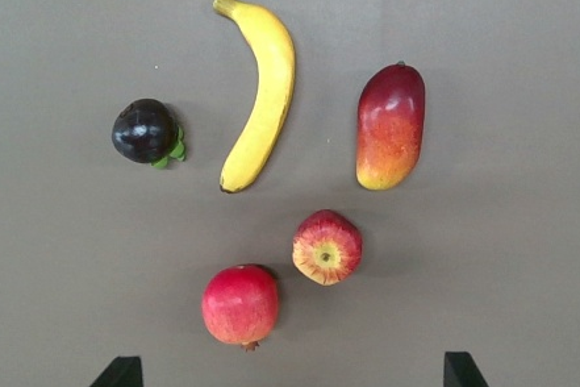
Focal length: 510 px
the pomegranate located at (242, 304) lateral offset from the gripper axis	Left: 7cm.
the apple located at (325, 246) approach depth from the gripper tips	32cm.
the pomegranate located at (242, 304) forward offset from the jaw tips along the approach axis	32cm.
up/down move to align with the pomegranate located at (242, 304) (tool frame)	Down: 9cm.
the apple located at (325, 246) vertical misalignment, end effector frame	Down: 4cm.
